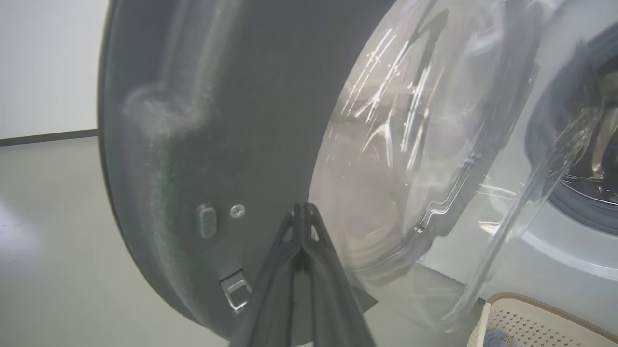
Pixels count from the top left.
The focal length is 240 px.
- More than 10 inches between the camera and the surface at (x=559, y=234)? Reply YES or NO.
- YES
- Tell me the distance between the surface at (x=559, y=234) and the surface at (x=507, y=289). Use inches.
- Around 6 inches
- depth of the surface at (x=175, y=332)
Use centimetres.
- Around 49 centimetres
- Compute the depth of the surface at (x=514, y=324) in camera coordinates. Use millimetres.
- Around 458 millimetres
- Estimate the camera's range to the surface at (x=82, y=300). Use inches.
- Around 21 inches
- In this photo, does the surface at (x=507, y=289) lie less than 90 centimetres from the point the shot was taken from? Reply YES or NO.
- YES
